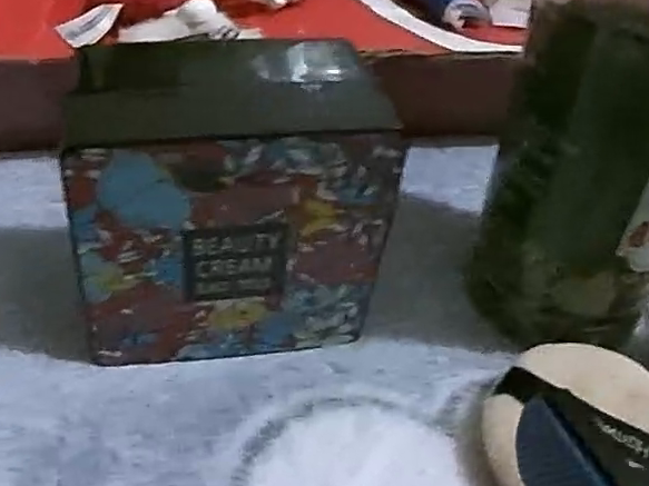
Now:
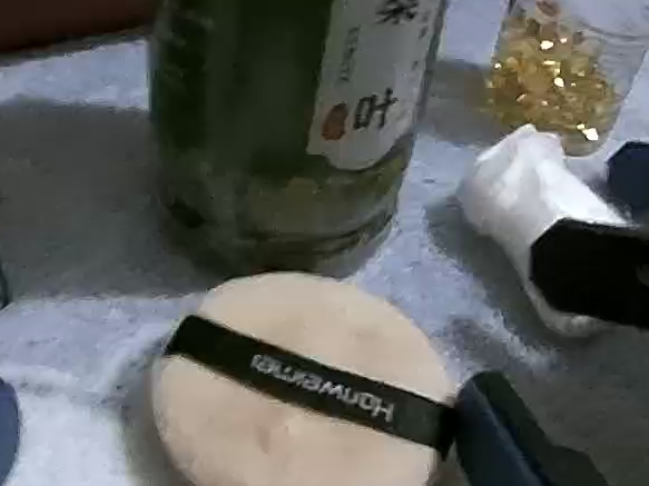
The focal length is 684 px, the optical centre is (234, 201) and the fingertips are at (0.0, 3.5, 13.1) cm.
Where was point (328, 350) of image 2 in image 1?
[609, 403]
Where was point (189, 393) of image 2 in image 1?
[514, 424]
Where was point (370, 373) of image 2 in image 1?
[637, 423]
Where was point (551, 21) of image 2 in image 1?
out of view
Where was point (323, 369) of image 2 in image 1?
[605, 417]
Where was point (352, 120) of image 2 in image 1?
out of view
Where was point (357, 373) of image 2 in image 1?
[629, 422]
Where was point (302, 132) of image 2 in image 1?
[616, 239]
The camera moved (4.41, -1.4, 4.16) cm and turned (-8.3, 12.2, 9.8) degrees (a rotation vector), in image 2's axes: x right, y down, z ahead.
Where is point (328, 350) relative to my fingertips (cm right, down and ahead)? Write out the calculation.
Match in image 1: (609, 403)
Lens distortion: too large to triangulate
Estimated depth: about 11.8 cm
Right of the camera = (x - centre x) * depth / focal length = (328 - 234) * 11.8 / 684 = 1.6 cm
Down from the camera = (y - centre y) * depth / focal length = (350 - 201) * 11.8 / 684 = 2.6 cm
Offset = (right, down, depth) - fingertips = (1.6, 2.6, 11.8) - (0.0, 3.5, 13.1) = (1.6, -0.9, -1.3) cm
Between the fingers? maybe
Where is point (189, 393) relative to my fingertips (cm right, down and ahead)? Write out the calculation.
Match in image 1: (514, 424)
Lens distortion: too large to triangulate
Estimated depth: about 11.2 cm
Right of the camera = (x - centre x) * depth / focal length = (189 - 234) * 11.2 / 684 = -0.7 cm
Down from the camera = (y - centre y) * depth / focal length = (393 - 201) * 11.2 / 684 = 3.1 cm
Offset = (right, down, depth) - fingertips = (-0.7, 3.1, 11.2) - (0.0, 3.5, 13.1) = (-0.7, -0.4, -1.9) cm
Between the fingers? yes
